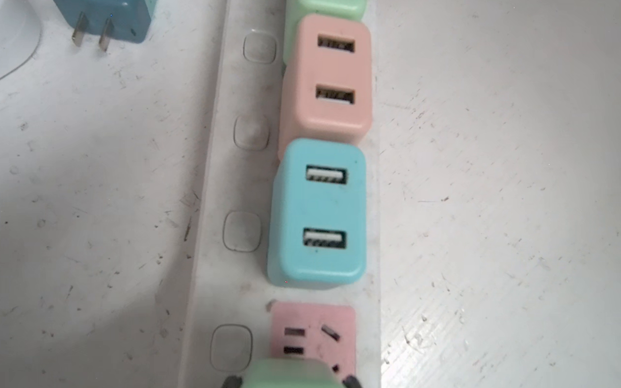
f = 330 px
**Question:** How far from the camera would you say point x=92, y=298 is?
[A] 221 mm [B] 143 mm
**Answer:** B

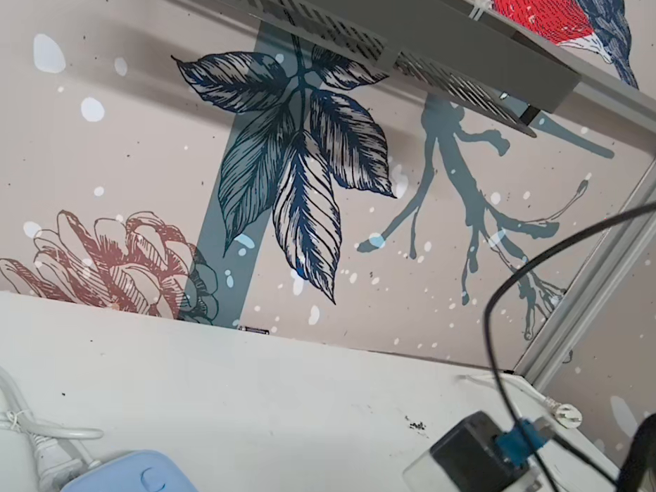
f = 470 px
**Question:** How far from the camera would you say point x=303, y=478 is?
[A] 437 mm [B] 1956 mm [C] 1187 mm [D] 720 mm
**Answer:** A

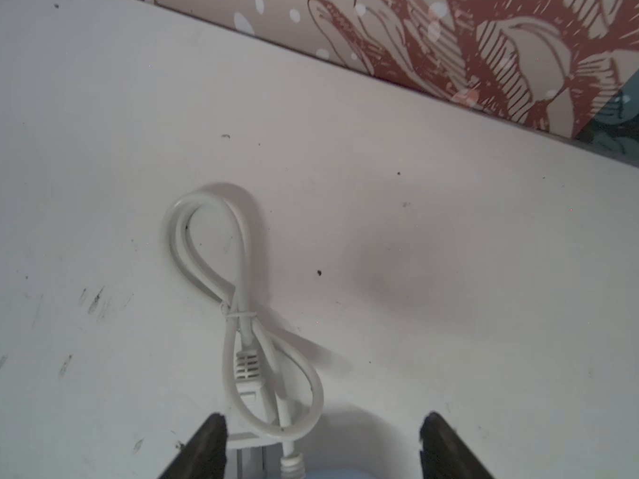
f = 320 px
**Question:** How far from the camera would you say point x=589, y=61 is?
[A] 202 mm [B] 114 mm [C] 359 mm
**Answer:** A

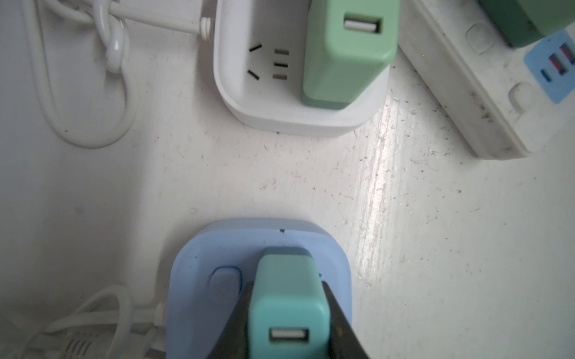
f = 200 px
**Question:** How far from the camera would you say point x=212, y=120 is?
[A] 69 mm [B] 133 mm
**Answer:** B

